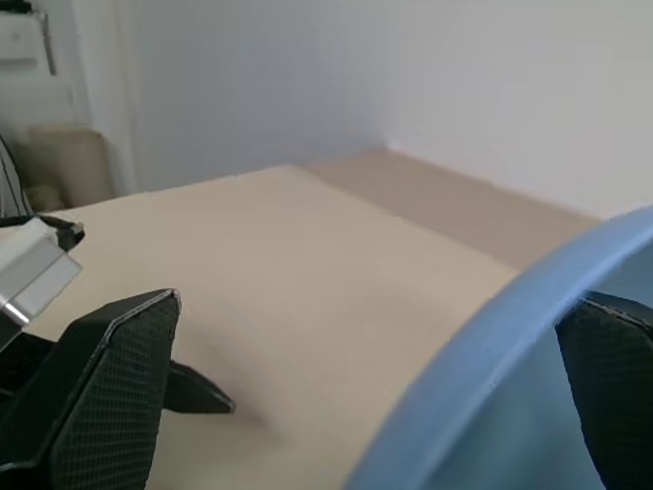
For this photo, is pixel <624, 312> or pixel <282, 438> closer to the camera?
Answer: pixel <624, 312>
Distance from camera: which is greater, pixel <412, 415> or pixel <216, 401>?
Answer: pixel <216, 401>
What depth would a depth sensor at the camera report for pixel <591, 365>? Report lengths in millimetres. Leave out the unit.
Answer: 82
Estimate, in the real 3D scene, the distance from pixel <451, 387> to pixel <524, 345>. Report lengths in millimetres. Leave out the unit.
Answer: 13
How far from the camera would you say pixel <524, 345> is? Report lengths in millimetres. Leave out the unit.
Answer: 81
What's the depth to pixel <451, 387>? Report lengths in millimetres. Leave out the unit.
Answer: 80
